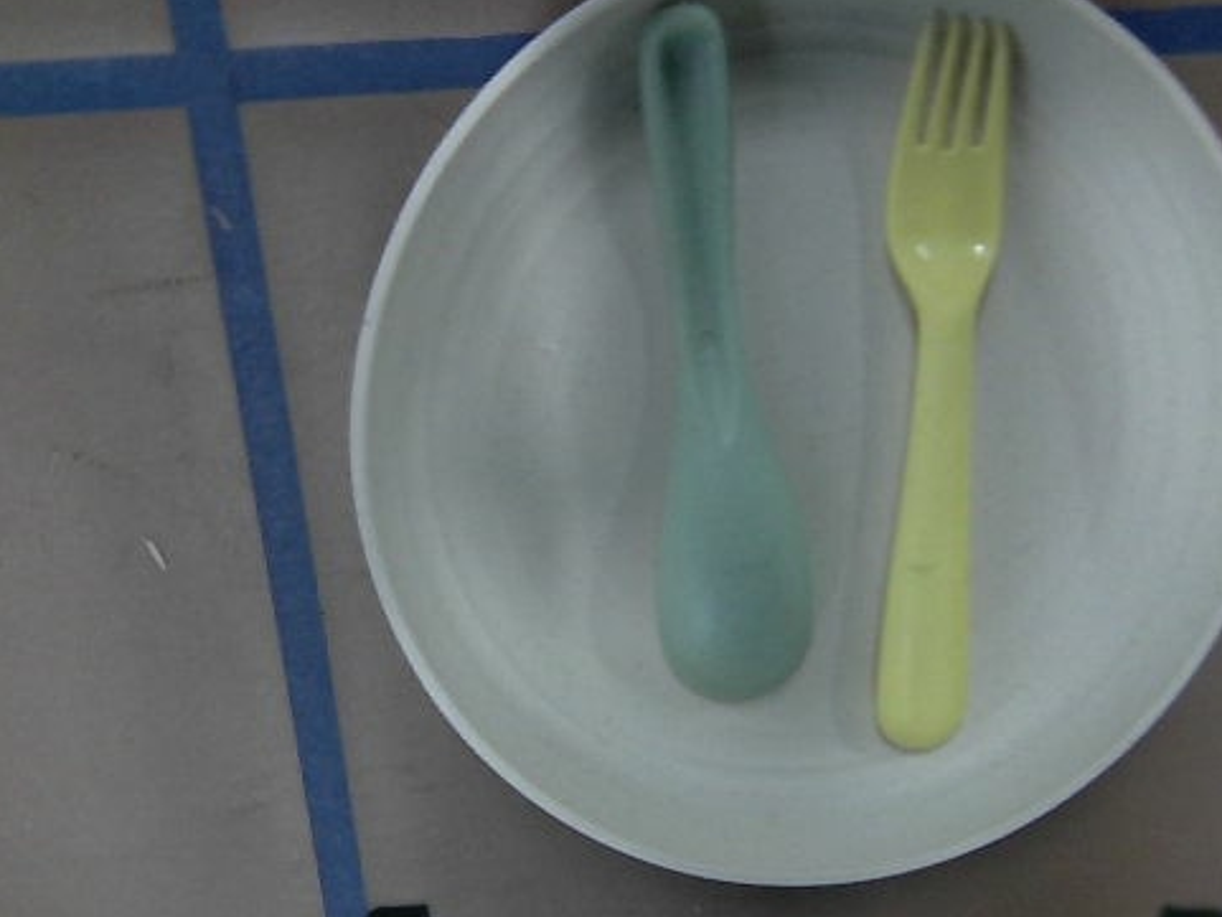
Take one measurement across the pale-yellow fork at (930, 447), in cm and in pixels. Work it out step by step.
Real size ~ 15.6 cm
Endpoints: (911, 750), (957, 18)
Size in pixels = sqrt((957 - 911)**2 + (750 - 18)**2) = 733 px
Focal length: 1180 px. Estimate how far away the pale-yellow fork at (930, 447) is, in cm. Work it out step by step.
Distance from the camera = focal length * real size / size in pixels = 1180 * 15.6 / 733 = 25.1 cm
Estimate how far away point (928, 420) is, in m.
0.253
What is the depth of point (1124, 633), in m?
0.274
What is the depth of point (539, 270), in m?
0.245
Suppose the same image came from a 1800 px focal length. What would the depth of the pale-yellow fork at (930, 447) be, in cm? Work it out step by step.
Distance from the camera = focal length * real size / size in pixels = 1800 * 15.6 / 733 = 38.3 cm
